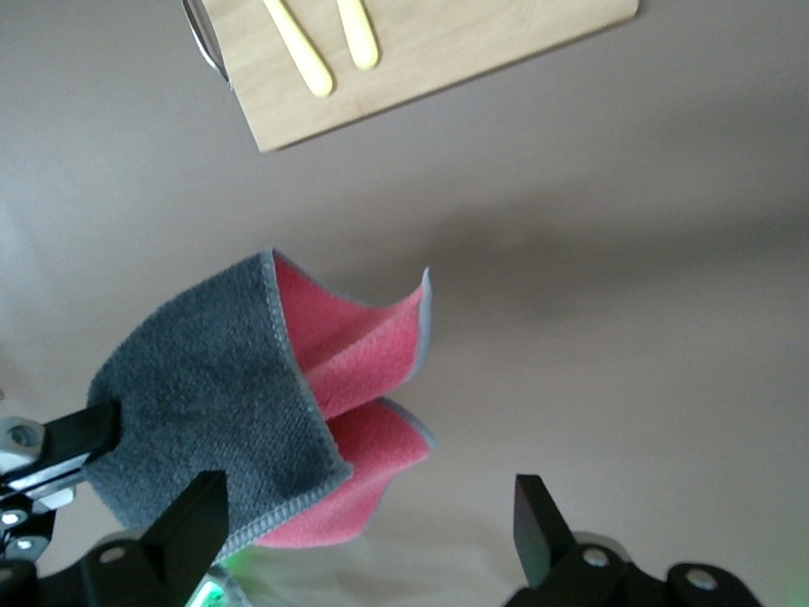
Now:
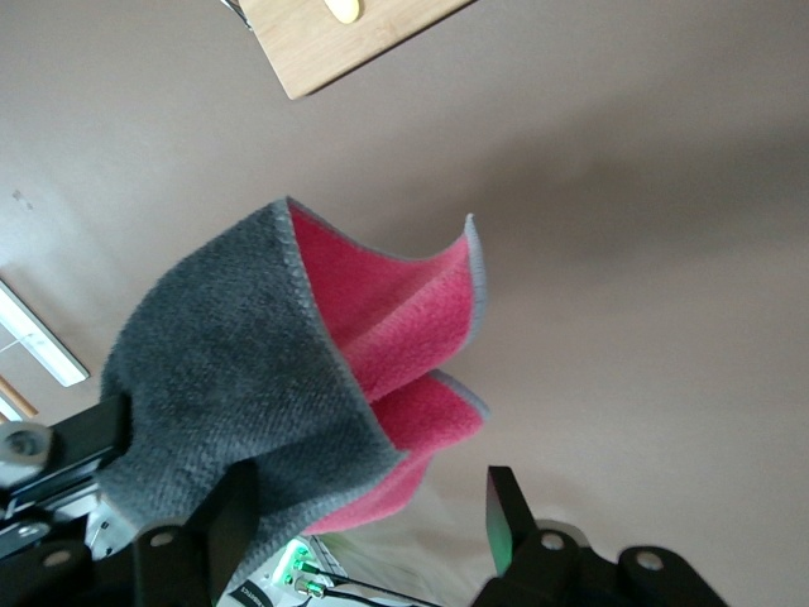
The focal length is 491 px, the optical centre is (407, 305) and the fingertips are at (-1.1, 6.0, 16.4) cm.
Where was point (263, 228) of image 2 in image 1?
[251, 272]
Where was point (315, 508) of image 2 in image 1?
[277, 510]
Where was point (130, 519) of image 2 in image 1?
[109, 505]
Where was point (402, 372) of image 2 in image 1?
[354, 392]
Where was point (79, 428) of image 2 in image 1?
[68, 427]
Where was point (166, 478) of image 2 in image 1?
[142, 467]
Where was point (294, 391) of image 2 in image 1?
[262, 406]
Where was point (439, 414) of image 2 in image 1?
[388, 437]
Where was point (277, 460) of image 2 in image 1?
[246, 458]
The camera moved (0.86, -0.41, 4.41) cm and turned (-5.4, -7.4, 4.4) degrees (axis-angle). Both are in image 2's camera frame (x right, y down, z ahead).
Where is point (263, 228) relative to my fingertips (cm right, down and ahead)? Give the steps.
In image 1: (251, 272)
Lens distortion: small
With the camera's turn undone = (251, 272) rotated by (5.4, 7.4, -4.4) degrees = (314, 236)
Disparity in x = 314 - 263 = 51 px
Pixels from centre = 314 - 407 = -93 px
Depth = (focal length * move right - pixels from centre * move ahead) / disparity = (491 * 0.86 - (-93) * 4.41) / 51 = (422.26 - (-410.13)) / 51 = 832.39 / 51 = 16.3 cm
Right of the camera = (x - centre x) * depth / focal length = (263 - 407) * 16.3 / 491 = -4.8 cm
Down from the camera = (y - centre y) * depth / focal length = (228 - 305) * 16.3 / 491 = -2.6 cm
Offset = (right, down, depth) - fingertips = (-4.8, -2.6, 16.3) - (-1.1, 6.0, 16.4) = (-3.7, -8.6, -0.1) cm
Between the fingers? no
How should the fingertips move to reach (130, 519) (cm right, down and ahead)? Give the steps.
In image 1: (109, 505)
Lens distortion: small
With the camera's turn undone = (109, 505) rotated by (5.4, 7.4, -4.4) degrees = (211, 460)
Disparity in x = 211 - 130 = 81 px
Pixels from centre = 211 - 407 = -196 px
Depth = (focal length * move right - pixels from centre * move ahead) / disparity = (491 * 0.86 - (-196) * 4.41) / 81 = (422.26 - (-864.36)) / 81 = 1286.62 / 81 = 15.9 cm
Right of the camera = (x - centre x) * depth / focal length = (130 - 407) * 15.9 / 491 = -9.0 cm
Down from the camera = (y - centre y) * depth / focal length = (519 - 305) * 15.9 / 491 = 6.9 cm
Offset = (right, down, depth) - fingertips = (-9.0, 6.9, 15.9) - (-1.1, 6.0, 16.4) = (-7.9, 0.9, -0.5) cm
Between the fingers? no
